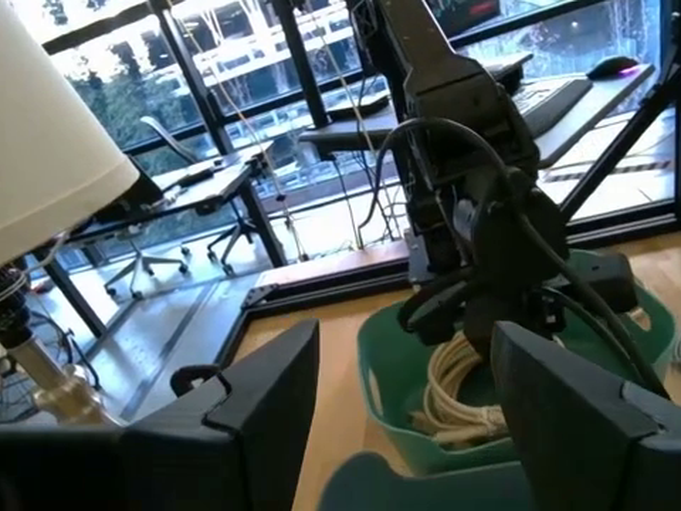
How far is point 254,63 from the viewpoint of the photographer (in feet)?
11.31

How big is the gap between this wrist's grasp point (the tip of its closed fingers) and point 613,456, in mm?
54

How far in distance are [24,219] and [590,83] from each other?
1323 millimetres

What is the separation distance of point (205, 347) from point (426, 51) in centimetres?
252.1

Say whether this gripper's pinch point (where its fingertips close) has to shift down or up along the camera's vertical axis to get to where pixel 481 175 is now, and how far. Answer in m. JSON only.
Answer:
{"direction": "up", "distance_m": 0.077}

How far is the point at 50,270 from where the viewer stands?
9.671ft

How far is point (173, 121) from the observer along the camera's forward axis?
12.030ft

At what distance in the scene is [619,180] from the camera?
0.83 m

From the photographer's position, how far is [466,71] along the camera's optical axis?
37.1 centimetres

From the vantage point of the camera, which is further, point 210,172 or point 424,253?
point 210,172

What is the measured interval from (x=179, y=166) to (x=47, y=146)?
3548 millimetres

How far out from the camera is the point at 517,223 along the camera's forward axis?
28.9 cm

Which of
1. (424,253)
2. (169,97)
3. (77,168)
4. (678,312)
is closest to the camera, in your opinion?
(77,168)

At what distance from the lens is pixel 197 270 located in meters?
3.68

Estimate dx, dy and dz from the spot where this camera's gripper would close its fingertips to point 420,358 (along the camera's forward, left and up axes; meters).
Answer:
(0.426, -0.079, -0.101)

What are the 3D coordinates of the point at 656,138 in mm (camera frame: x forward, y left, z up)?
(655, -467, 174)

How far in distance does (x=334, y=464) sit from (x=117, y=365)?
267.7 cm

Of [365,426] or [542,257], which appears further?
[365,426]

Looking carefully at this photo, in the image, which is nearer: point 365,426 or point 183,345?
point 365,426

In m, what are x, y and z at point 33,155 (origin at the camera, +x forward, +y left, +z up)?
(0.252, 0.165, 0.054)

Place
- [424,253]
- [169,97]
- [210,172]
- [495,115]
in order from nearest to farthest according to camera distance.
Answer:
[495,115], [424,253], [210,172], [169,97]

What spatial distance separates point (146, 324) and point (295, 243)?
1157 millimetres

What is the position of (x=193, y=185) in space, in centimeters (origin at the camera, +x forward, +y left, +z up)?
(234.2, 73.5, 35.3)

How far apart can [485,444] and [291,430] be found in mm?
338

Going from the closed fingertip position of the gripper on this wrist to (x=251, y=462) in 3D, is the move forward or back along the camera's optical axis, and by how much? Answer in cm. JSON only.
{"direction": "back", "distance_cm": 4.6}

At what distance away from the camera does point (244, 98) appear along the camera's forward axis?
357.7cm

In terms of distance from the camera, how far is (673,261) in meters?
0.61
